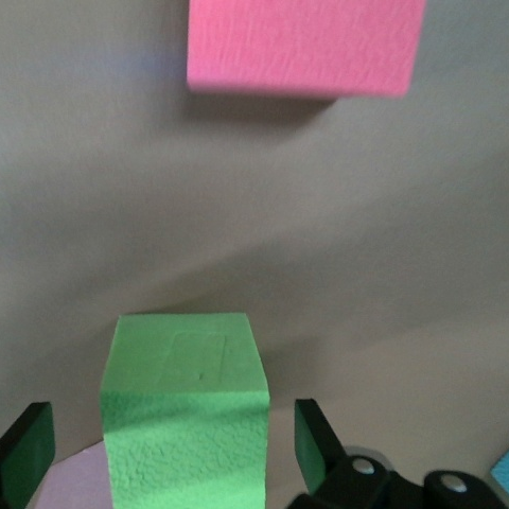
Query: in the image, relative to the pink block at column 325, row 48, is the green block at column 186, row 398 left or right?
Result: left
Query: To avoid the pink block at column 325, row 48, does the gripper need to move down or up in the image?
Result: down
Query: To decrease the distance from the green block at column 186, row 398, which vertical direction in the image should the gripper take?
Result: up
